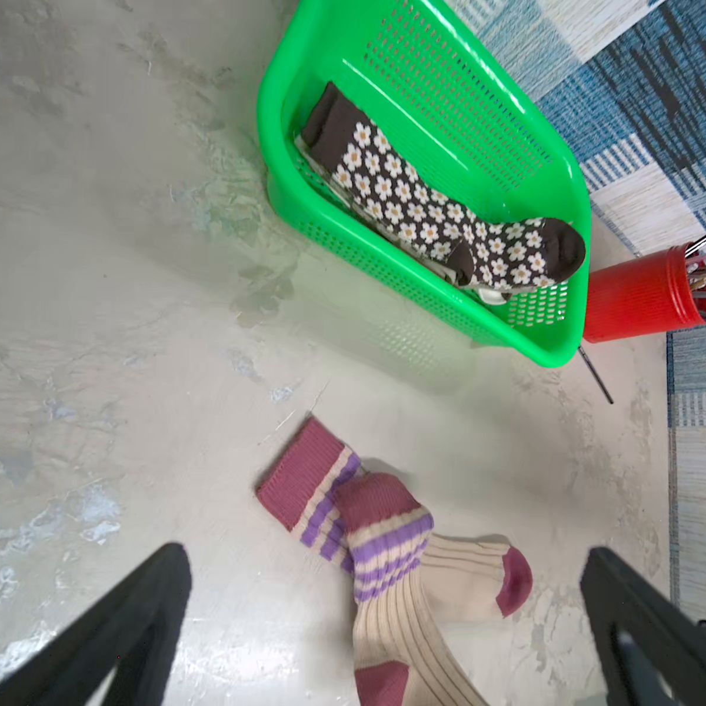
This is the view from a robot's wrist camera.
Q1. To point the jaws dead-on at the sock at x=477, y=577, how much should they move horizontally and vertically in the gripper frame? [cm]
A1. right by 8.1 / down by 29.7

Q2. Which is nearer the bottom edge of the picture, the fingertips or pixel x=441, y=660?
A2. pixel x=441, y=660

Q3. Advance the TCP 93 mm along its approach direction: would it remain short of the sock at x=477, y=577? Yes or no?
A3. yes

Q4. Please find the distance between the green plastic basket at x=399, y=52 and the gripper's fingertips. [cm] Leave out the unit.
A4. 44.0

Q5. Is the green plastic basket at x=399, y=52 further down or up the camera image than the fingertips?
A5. up

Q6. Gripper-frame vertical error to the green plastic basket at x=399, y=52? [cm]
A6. up by 15.2

